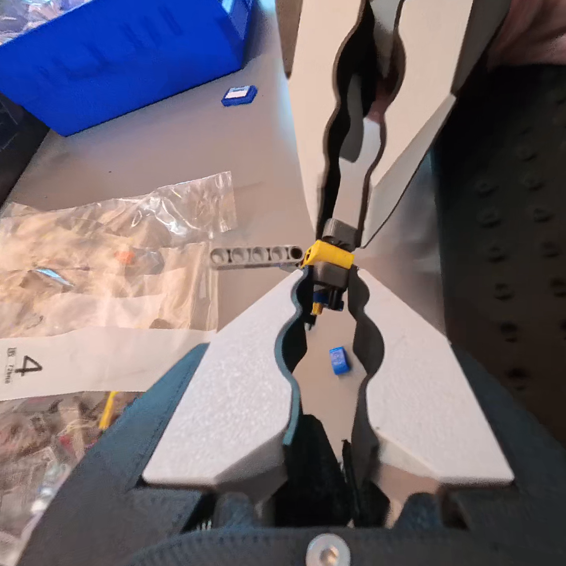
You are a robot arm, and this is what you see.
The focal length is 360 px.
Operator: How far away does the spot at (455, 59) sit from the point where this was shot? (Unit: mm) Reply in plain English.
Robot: The spot at (455, 59) appears at a camera distance of 128 mm.
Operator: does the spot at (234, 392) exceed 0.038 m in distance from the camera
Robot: Yep.
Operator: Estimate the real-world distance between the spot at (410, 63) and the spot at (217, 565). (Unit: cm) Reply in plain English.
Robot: Taking depth into account, the spot at (410, 63) and the spot at (217, 565) are 15.8 cm apart.
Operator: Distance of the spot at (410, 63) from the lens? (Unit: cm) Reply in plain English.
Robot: The range from the camera to the spot at (410, 63) is 13.4 cm.
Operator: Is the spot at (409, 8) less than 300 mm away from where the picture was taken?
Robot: Yep.
